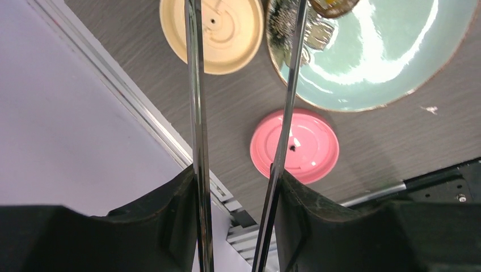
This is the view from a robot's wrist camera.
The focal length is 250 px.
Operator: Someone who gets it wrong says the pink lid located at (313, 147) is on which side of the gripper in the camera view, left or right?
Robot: left
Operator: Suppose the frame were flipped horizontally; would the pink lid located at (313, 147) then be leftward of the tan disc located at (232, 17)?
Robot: yes
